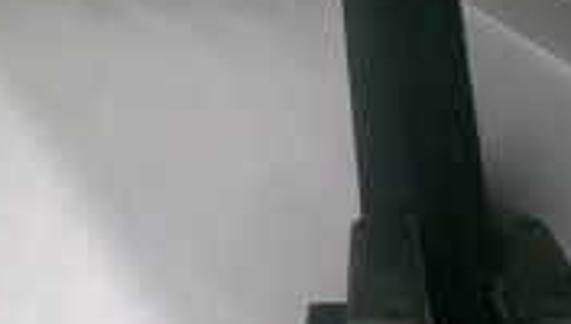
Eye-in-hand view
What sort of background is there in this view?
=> It is a plain, smooth-looking pale grey surface with soft shadows.
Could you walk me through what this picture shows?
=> A dark, straight bar comes down from the top on the right side and meets dark, rounded pieces at the bottom, which may be part of a gripper. Behind it is a plain pale grey surface with soft shading. The image is rather blurry and there is little else to see.
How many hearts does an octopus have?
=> Three hearts
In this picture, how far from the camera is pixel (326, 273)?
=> 144 mm
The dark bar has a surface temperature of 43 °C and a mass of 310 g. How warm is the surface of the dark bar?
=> The dark bar's surface temperature is 43 °C.
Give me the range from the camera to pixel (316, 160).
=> 164 mm
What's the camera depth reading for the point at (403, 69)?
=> 92 mm
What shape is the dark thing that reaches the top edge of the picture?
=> A long, straight bar
